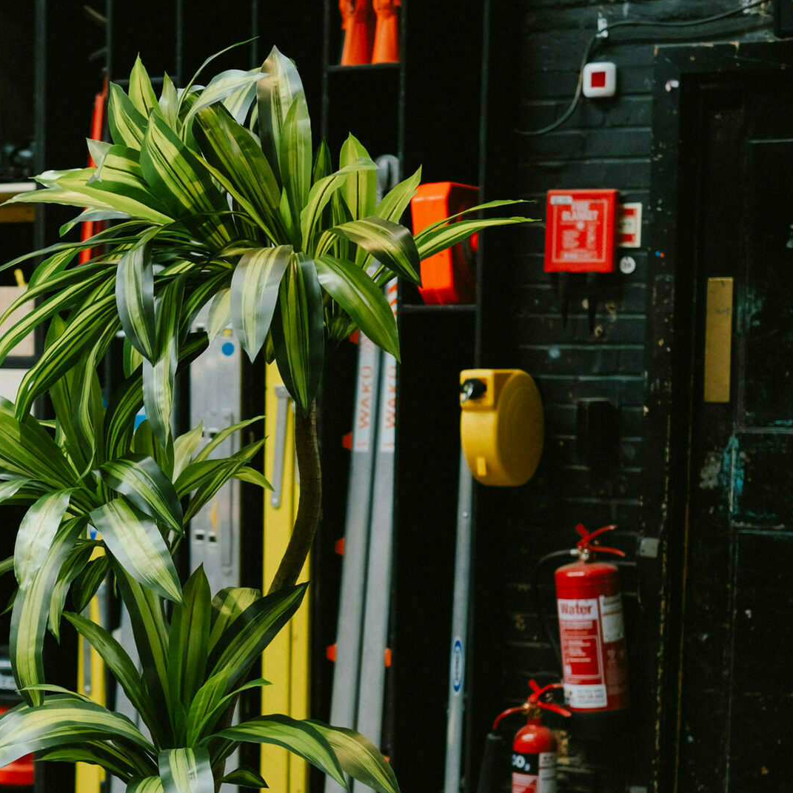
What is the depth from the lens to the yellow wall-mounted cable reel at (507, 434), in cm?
430.1
